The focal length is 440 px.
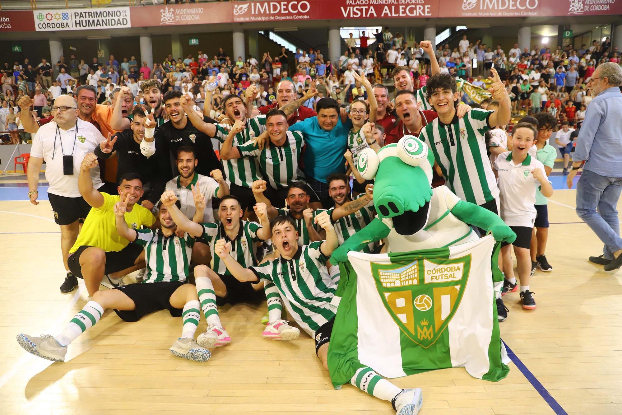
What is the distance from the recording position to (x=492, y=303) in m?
2.94

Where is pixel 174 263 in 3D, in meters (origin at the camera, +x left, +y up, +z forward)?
(1.24, -0.51, 4.02)

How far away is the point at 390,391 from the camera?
2662 millimetres

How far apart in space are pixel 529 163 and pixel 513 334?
1577 millimetres

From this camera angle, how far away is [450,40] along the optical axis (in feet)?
72.7

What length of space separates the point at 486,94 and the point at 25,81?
2131cm

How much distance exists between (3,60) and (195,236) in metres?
25.2

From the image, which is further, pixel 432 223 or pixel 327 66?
pixel 327 66

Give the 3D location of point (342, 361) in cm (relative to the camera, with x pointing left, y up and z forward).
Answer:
(-21, -103, 295)

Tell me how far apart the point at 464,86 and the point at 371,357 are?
2.77 meters

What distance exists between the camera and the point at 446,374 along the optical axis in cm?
297

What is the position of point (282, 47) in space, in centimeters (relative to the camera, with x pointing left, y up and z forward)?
(149, 850, 2333)

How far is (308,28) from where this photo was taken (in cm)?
2028

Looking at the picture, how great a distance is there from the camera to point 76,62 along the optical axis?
68.7 feet

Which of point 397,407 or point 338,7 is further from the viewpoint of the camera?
point 338,7

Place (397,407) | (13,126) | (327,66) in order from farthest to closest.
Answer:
(327,66), (13,126), (397,407)

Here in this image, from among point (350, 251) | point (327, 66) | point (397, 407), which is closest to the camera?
point (397, 407)

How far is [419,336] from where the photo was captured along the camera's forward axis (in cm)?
302

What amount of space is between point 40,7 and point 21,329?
21.8m

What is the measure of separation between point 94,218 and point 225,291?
4.76 ft

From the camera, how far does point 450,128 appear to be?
146 inches

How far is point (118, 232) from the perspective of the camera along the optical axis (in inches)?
155

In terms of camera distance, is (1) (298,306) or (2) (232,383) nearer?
(2) (232,383)
